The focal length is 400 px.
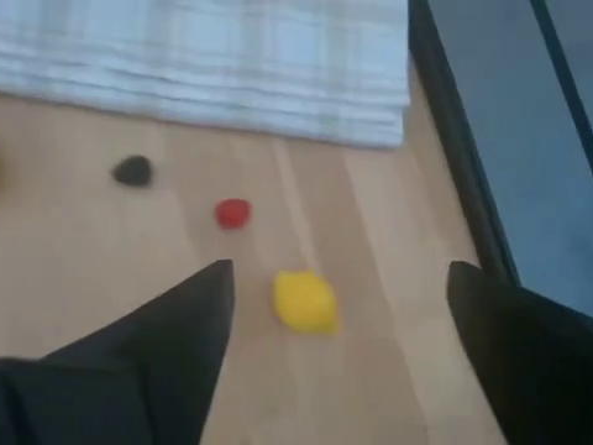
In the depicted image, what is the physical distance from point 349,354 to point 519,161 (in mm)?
1268

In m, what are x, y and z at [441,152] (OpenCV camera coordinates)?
(0.134, -0.064, 0.368)

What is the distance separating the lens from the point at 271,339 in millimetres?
312

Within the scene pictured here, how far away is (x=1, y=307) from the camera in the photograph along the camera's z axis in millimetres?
271

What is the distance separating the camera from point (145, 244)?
299 mm

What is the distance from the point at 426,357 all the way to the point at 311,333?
10.5 centimetres

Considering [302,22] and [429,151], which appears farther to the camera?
[429,151]

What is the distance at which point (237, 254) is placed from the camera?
0.314 meters

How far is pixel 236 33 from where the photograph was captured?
1.028 ft

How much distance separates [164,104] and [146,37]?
0.170 feet

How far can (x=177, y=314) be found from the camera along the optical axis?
75 mm

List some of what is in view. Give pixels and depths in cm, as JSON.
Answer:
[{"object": "raspberry", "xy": [232, 213], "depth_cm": 30.0}, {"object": "yellow lemon", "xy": [304, 300], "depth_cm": 29.1}]

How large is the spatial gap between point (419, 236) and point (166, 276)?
215mm

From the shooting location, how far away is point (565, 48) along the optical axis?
1409 mm

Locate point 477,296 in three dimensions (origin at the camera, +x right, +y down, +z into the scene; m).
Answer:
(0.041, 0.017, 0.091)

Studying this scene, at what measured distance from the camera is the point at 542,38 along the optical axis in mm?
1422

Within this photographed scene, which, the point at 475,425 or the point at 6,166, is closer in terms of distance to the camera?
the point at 6,166
